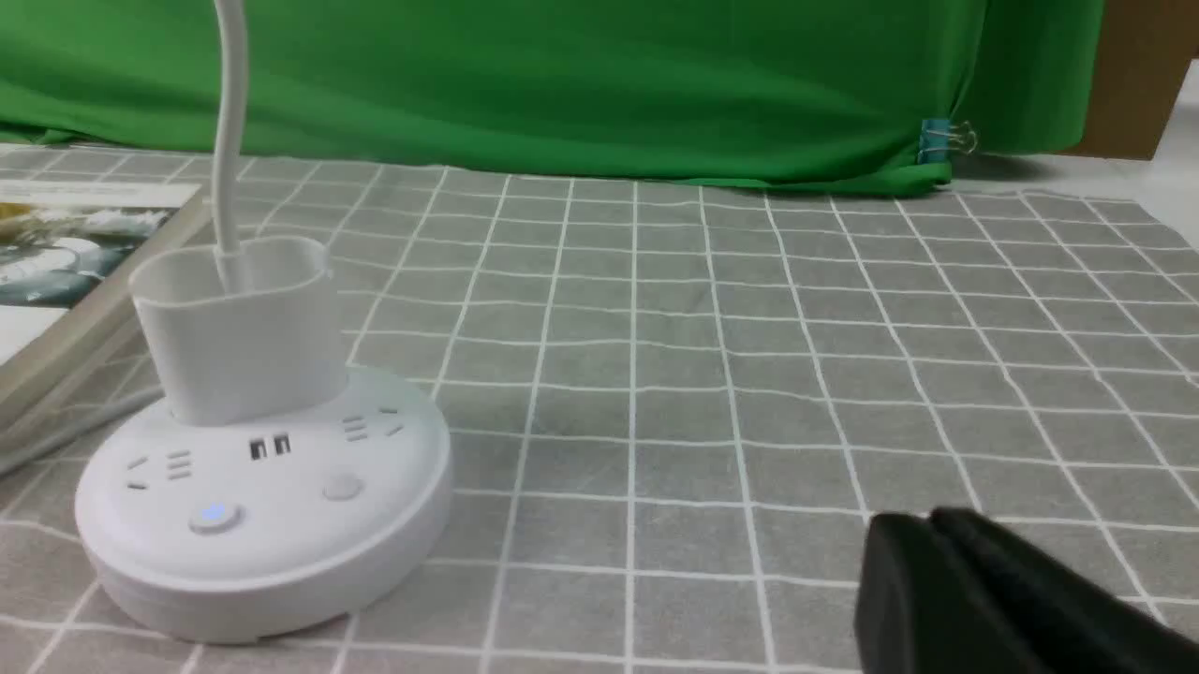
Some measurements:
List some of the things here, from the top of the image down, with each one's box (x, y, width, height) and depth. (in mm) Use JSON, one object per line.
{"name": "green cloth", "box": [0, 0, 1021, 195], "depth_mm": 602}
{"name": "white desk lamp", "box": [75, 0, 376, 643], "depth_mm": 307}
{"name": "brown cardboard box", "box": [1066, 0, 133, 159], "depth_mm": 649}
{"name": "green cloth", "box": [956, 0, 147, 154], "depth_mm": 631}
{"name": "binder clip", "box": [917, 119, 62, 45], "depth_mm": 612}

